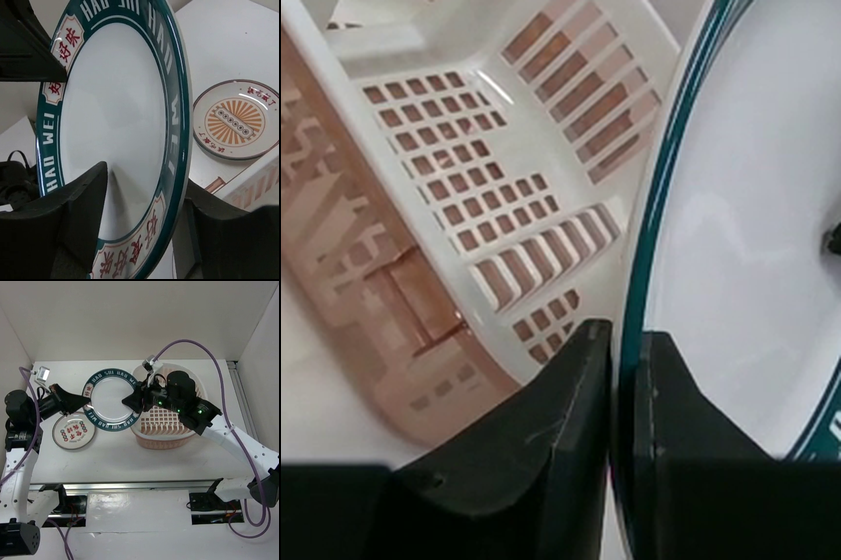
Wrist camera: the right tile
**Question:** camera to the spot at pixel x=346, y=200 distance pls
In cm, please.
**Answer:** About 40.1 centimeters

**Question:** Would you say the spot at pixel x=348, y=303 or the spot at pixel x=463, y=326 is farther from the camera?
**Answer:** The spot at pixel x=348, y=303

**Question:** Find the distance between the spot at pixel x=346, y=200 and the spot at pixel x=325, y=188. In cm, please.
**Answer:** About 2.0 centimeters

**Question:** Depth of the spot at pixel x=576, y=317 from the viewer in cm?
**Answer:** About 62.6 centimeters

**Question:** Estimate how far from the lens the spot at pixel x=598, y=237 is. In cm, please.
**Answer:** About 61.8 centimeters

